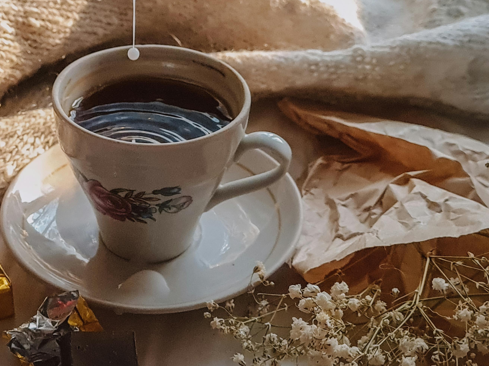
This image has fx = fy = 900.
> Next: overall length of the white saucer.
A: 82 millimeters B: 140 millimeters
B: 140 millimeters
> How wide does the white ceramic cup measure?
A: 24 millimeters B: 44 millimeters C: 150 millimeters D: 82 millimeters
D: 82 millimeters
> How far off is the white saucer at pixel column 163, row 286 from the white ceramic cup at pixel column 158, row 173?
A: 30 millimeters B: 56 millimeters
B: 56 millimeters
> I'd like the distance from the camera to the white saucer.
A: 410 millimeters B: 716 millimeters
A: 410 millimeters
